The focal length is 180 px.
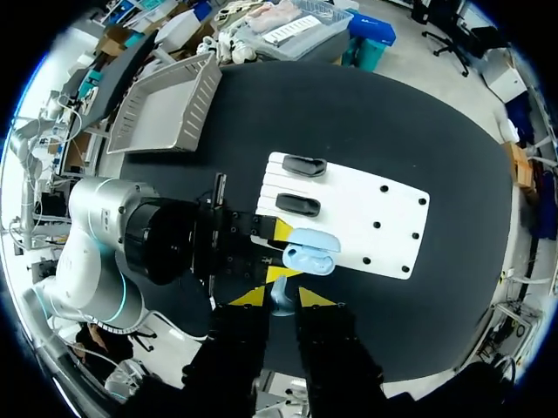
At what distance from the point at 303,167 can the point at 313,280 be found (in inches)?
7.50

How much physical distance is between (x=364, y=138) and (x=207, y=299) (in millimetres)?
450

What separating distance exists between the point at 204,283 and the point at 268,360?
0.297m

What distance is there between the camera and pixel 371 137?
278mm

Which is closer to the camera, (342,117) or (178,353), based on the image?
(342,117)

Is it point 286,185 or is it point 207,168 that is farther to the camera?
point 207,168

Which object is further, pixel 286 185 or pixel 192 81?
pixel 192 81

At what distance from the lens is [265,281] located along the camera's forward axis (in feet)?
0.581

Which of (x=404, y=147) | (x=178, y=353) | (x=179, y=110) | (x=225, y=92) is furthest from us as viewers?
(x=178, y=353)

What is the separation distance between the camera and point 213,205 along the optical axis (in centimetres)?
17.1

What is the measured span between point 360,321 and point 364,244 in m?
0.159

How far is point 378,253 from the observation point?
0.274 meters

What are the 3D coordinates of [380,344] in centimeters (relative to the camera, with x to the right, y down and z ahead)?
(20.9, 26.9, 28.4)

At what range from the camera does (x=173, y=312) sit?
1.228ft

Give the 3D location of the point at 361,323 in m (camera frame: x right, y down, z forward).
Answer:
(0.153, 0.204, 0.292)

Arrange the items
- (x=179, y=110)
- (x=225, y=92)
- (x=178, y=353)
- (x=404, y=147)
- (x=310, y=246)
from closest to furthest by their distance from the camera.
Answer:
(x=310, y=246) < (x=404, y=147) < (x=225, y=92) < (x=179, y=110) < (x=178, y=353)

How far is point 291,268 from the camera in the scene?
16.7 cm

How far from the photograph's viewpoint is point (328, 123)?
29.2cm

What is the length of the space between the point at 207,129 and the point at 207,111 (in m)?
0.048

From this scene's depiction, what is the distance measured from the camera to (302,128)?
0.987 feet

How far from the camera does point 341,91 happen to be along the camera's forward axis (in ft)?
0.928

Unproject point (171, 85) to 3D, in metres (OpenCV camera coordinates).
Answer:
(-0.326, -0.390, 0.357)

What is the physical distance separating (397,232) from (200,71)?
1.551 feet
